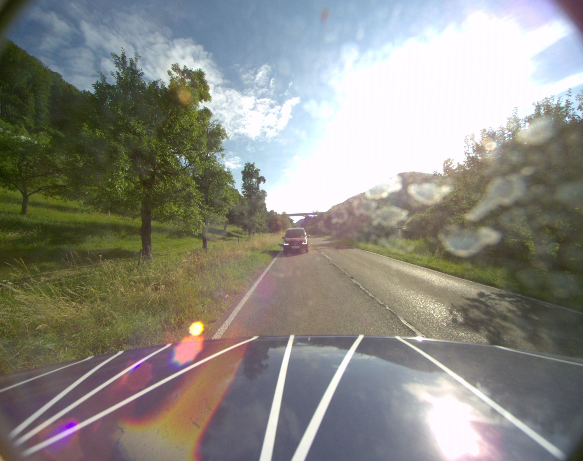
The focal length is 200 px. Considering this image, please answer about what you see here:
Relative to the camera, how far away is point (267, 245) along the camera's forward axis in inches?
772

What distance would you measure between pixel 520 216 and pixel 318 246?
1382 cm

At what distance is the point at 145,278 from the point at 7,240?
7.21m

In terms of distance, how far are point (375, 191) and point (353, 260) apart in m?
18.8

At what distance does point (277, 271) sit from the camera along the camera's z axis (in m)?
8.62

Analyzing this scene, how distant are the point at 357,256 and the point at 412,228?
2526 cm

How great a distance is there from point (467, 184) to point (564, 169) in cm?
264

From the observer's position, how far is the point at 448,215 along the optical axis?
1777cm

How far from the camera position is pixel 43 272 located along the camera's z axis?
6.74 metres

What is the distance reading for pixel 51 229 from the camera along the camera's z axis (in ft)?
35.6

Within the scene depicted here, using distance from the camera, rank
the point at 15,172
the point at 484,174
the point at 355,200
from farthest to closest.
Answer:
the point at 355,200
the point at 15,172
the point at 484,174

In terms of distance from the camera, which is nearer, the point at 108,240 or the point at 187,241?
the point at 108,240

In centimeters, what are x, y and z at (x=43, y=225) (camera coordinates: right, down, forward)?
(-1350, -38, 1108)

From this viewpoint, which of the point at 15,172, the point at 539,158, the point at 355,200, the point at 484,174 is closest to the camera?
the point at 539,158

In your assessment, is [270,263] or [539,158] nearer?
[539,158]

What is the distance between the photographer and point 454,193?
832cm

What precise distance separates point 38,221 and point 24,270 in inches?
319

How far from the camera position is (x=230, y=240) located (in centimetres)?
2290

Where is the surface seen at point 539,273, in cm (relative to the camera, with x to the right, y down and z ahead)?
(1114, 182, 923)

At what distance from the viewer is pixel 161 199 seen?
7.18m

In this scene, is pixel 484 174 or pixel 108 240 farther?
pixel 108 240

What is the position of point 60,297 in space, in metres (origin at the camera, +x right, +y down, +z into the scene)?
(-5.08, 1.41, 4.47)

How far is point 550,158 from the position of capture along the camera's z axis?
19.4 feet
